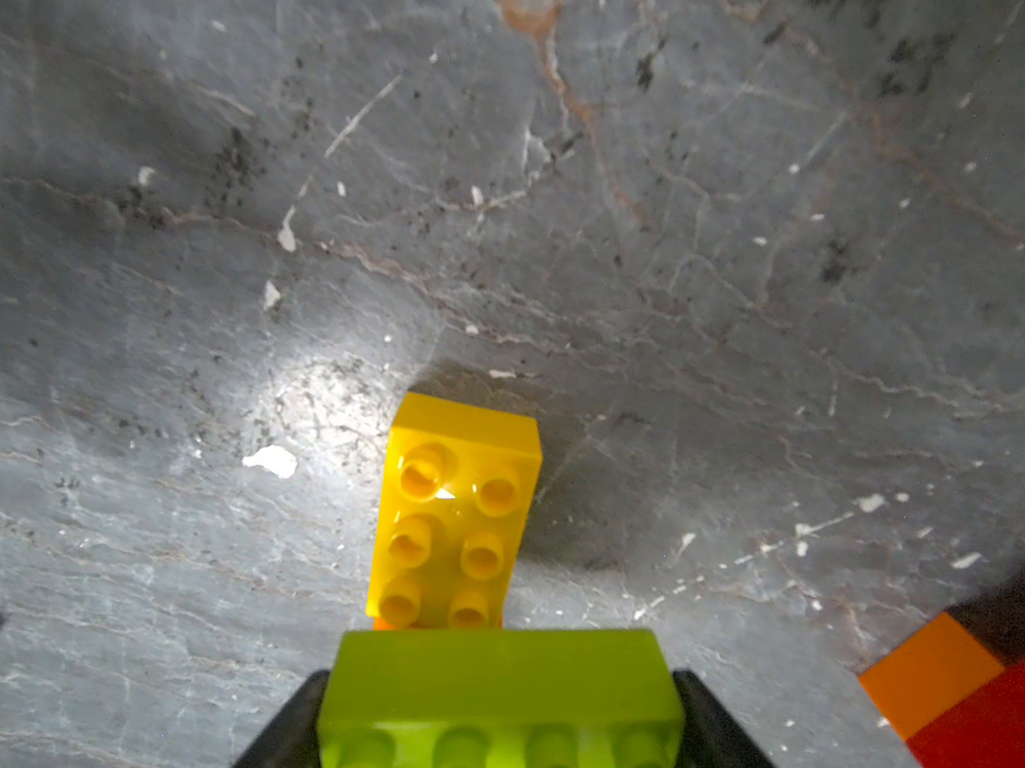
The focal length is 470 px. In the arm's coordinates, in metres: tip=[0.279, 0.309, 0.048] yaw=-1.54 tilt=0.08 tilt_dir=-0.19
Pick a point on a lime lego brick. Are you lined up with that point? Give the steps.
Lime lego brick: at (482, 731)
Where the gripper would land: (512, 693)
Error right in the image ≈ -0.005 m
Error up in the image ≈ 0.003 m
Image right, in the arm's axes = (cos(yaw), sin(yaw)) = (cos(-1.54), sin(-1.54)) = (0.031, -1.000)
Image up, in the arm's axes = (-sin(yaw), cos(yaw)) = (1.000, 0.031)
Move = error right × image right + error up × image up = -0.005 × (0.031, -1.000) + 0.003 × (1.000, 0.031) = (0.003, 0.005) m
Goal = tip + move = (0.279, 0.309) + (0.003, 0.005) = (0.282, 0.314) m
Length of the move = √(0.003² + 0.005²) = 0.006 m
Lined up (within 0.02 m)? 0.006 < 0.02, so yes
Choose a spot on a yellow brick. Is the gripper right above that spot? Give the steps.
Yellow brick: at (463, 455)
Where the gripper would land: (512, 693)
Error right in the image ≈ -0.010 m
Error up in the image ≈ 0.039 m
Image right, in the arm's axes = (cos(yaw), sin(yaw)) = (cos(-1.54), sin(-1.54)) = (0.031, -1.000)
Image up, in the arm's axes = (-sin(yaw), cos(yaw)) = (1.000, 0.031)
Move = error right × image right + error up × image up = -0.010 × (0.031, -1.000) + 0.039 × (1.000, 0.031) = (0.039, 0.011) m
Goal = tip + move = (0.279, 0.309) + (0.039, 0.011) = (0.318, 0.320) m
Length of the move = √(0.039² + 0.011²) = 0.041 m
Lined up (within 0.02 m)? 0.041 ≥ 0.02, so no
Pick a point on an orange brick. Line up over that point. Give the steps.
Orange brick: at (942, 664)
Where the gripper would land: (512, 693)
Error right in the image ≈ 0.123 m
Error up in the image ≈ -0.027 m, after correcting for the viewing angle (in raw pixels, the point is above the landing spot)
Image right, in the arm's axes = (cos(yaw), sin(yaw)) = (cos(-1.54), sin(-1.54)) = (0.031, -1.000)
Image up, in the arm's axes = (-sin(yaw), cos(yaw)) = (1.000, 0.031)
Move = error right × image right + error up × image up = 0.123 × (0.031, -1.000) + (-0.027) × (1.000, 0.031) = (-0.023, -0.124) m
Goal = tip + move = (0.279, 0.309) + (-0.023, -0.124) = (0.256, 0.185) m
Length of the move = √((-0.023)² + (-0.124)²) = 0.126 m
Lined up already (within 0.02 m)? 0.126 ≥ 0.02, so no
